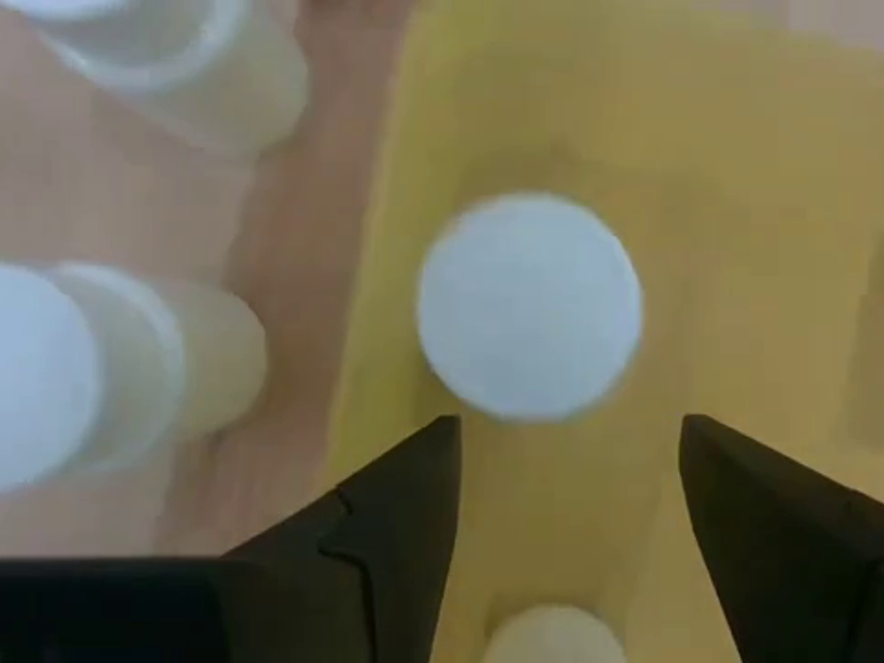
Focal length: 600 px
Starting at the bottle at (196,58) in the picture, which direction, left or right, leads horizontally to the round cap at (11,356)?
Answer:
Left
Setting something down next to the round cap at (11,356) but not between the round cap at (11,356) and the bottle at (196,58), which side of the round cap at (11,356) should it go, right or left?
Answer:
Left
